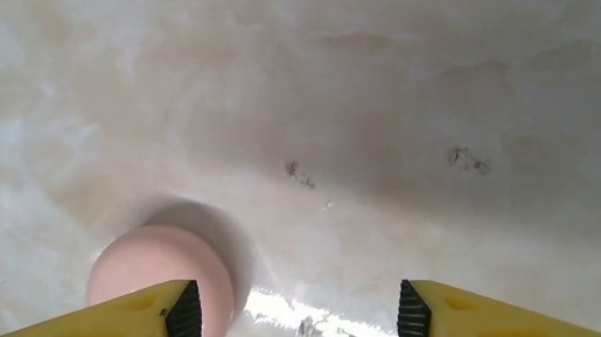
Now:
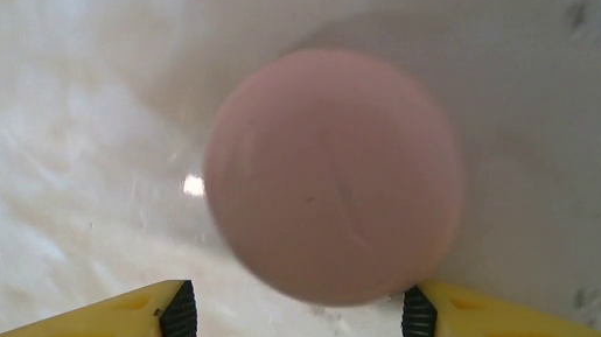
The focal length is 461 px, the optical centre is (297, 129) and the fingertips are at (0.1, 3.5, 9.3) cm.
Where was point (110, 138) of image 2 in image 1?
[26, 221]
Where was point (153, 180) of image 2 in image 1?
[53, 251]
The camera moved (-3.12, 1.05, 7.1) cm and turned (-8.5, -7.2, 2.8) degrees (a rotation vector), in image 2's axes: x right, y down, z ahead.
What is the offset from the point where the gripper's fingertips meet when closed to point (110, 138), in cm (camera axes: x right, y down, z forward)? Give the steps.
Same point in image 1: (26, 221)
Lens distortion: small, but there's too little parallax to triangulate reliably
Depth by eye ~ 11.4 cm
Right of the camera = (x - centre x) * depth / focal length = (110 - 297) * 11.4 / 461 = -4.6 cm
Down from the camera = (y - centre y) * depth / focal length = (138 - 129) * 11.4 / 461 = 0.2 cm
From the fingertips = (right, down, depth) - fingertips = (-4.6, 0.2, 11.4) - (0.1, 3.5, 9.3) = (-4.7, -3.3, 2.1) cm
Is that point where the fingertips would close? no
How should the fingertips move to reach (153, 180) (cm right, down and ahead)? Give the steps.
Same point in image 1: (53, 251)
Lens distortion: small, but there's too little parallax to triangulate reliably
Depth by eye ~ 11.3 cm
Right of the camera = (x - centre x) * depth / focal length = (153 - 297) * 11.3 / 461 = -3.5 cm
Down from the camera = (y - centre y) * depth / focal length = (180 - 129) * 11.3 / 461 = 1.3 cm
From the fingertips = (right, down, depth) - fingertips = (-3.5, 1.3, 11.3) - (0.1, 3.5, 9.3) = (-3.6, -2.2, 2.0) cm
Is that point where the fingertips would close? no
